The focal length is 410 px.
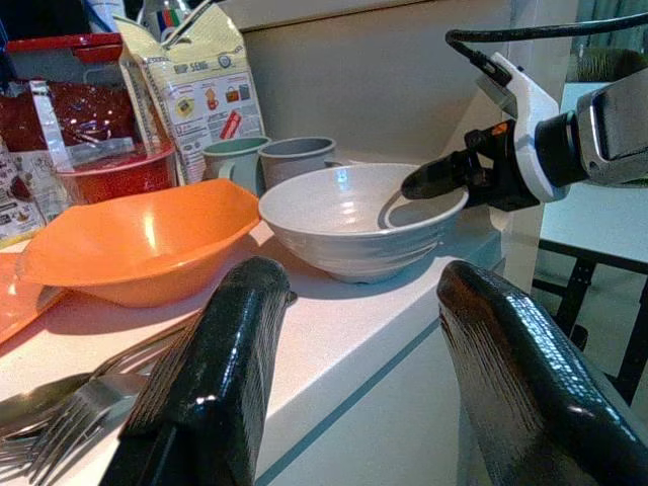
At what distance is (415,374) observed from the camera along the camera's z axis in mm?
354

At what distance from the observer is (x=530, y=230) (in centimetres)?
44.8

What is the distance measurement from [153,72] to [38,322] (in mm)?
297

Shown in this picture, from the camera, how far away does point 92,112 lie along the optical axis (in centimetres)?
49.7

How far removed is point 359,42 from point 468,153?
22.7 cm

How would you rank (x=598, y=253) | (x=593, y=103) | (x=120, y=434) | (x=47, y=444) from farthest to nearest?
(x=598, y=253), (x=593, y=103), (x=47, y=444), (x=120, y=434)

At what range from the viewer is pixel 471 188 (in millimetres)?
306

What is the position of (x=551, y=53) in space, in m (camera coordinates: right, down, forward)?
(0.200, -0.171, 0.367)

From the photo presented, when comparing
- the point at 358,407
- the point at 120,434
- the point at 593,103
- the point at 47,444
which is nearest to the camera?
the point at 120,434

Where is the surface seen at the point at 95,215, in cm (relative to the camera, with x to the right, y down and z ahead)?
(-21.6, -2.6, 38.1)

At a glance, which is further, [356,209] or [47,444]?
[356,209]

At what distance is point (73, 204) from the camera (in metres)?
0.451

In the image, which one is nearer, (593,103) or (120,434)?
(120,434)

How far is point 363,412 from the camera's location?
308 millimetres

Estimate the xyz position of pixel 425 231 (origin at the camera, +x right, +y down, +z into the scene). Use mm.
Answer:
(63, -8, 265)

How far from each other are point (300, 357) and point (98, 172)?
30.3cm

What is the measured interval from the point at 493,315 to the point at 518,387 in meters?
0.014

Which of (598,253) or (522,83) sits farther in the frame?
(598,253)

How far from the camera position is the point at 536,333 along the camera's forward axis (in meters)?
0.067

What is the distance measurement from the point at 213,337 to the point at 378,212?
0.330 meters

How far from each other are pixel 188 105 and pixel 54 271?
0.268m

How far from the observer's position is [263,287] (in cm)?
8.2

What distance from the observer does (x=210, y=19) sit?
52.8 cm
